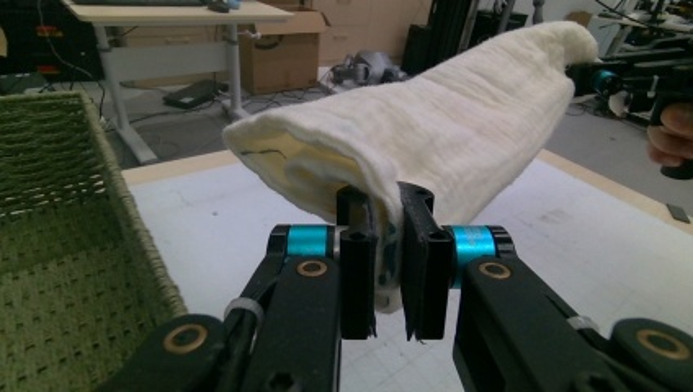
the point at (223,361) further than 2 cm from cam yes
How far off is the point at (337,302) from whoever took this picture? 6.1 cm
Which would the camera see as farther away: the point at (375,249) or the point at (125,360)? the point at (125,360)
